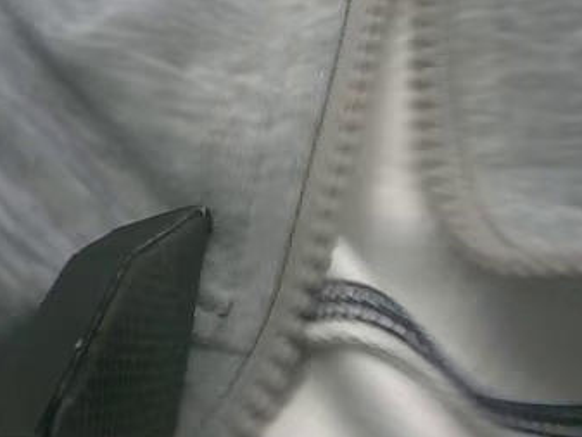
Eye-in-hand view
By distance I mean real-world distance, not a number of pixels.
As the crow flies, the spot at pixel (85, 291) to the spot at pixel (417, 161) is 2 inches.
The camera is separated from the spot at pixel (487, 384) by 4 inches.
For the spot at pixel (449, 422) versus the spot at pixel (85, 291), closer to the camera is the spot at pixel (85, 291).
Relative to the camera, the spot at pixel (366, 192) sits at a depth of 4 inches.
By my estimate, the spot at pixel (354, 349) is 4 inches from the camera.
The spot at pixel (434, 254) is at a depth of 4 inches.
